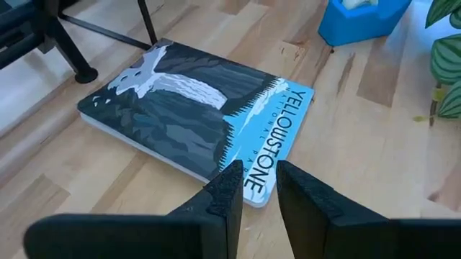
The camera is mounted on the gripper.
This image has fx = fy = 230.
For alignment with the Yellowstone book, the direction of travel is left.
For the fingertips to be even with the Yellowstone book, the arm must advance 135 millimeters.
